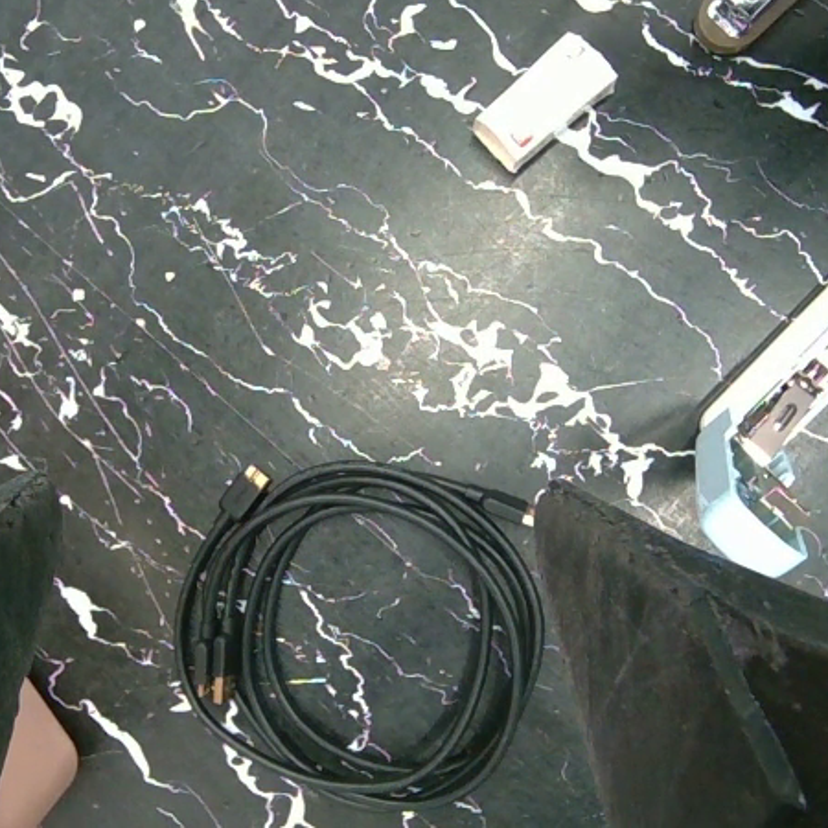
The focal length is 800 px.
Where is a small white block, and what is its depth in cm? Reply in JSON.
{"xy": [567, 78], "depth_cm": 33.2}
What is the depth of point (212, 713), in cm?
37.9
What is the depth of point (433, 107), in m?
0.362
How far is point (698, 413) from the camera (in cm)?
33.9
